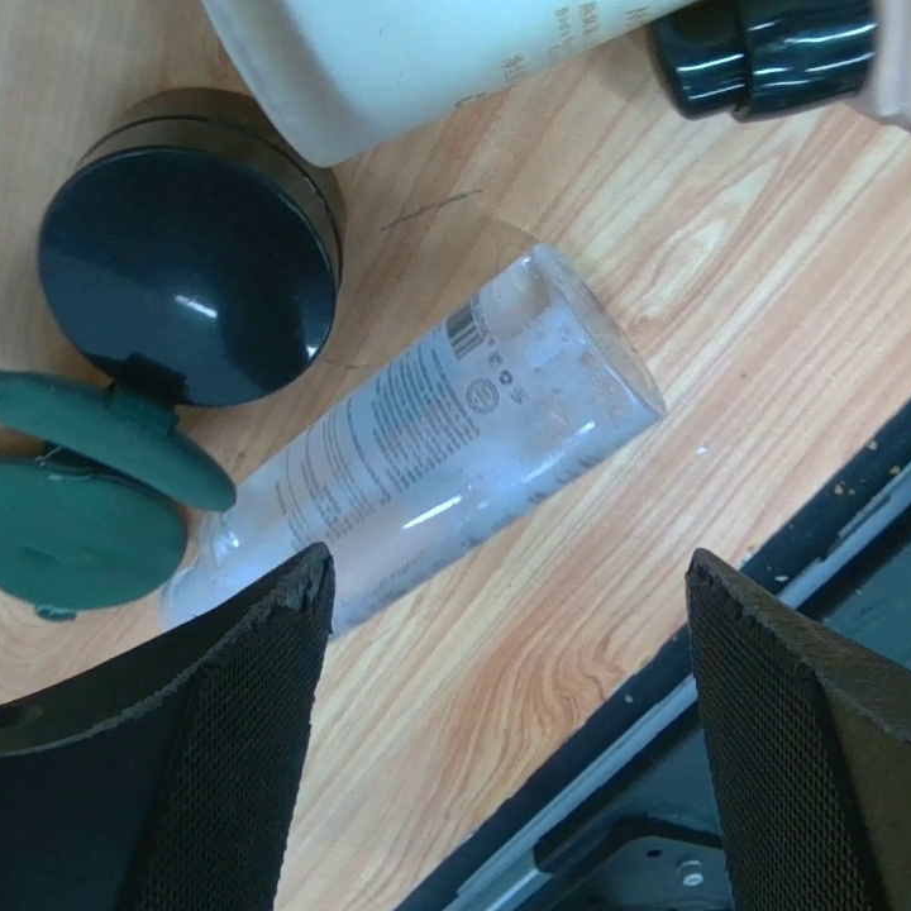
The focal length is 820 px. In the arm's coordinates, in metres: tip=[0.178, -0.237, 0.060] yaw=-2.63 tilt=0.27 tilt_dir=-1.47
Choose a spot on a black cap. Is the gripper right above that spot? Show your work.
Black cap: at (757, 58)
Where the gripper would land: (487, 418)
Error right in the image ≈ 0.039 m
Error up in the image ≈ 0.081 m
Image right, in the arm's axes = (cos(yaw), sin(yaw)) = (cos(-2.63), sin(-2.63)) = (-0.872, -0.490)
Image up, in the arm's axes = (-sin(yaw), cos(yaw)) = (0.490, -0.872)
Move = error right × image right + error up × image up = 0.039 × (-0.872, -0.490) + 0.081 × (0.490, -0.872) = (0.006, -0.090) m
Target = tip + move = (0.178, -0.237) + (0.006, -0.090) = (0.184, -0.327) m
Distance to move = √(0.006² + (-0.090)²) = 0.090 m
Lined up (within 0.02 m)? 0.090 ≥ 0.02, so no
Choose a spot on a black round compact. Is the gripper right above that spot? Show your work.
Black round compact: at (194, 216)
Where the gripper would land: (487, 418)
Error right in the image ≈ -0.046 m
Error up in the image ≈ 0.061 m
Image right, in the arm's axes = (cos(yaw), sin(yaw)) = (cos(-2.63), sin(-2.63)) = (-0.872, -0.490)
Image up, in the arm's axes = (-sin(yaw), cos(yaw)) = (0.490, -0.872)
Move = error right × image right + error up × image up = -0.046 × (-0.872, -0.490) + 0.061 × (0.490, -0.872) = (0.070, -0.031) m
Target = tip + move = (0.178, -0.237) + (0.070, -0.031) = (0.248, -0.268) m
Distance to move = √(0.070² + (-0.031)²) = 0.077 m
Lined up (within 0.02 m)? 0.077 ≥ 0.02, so no
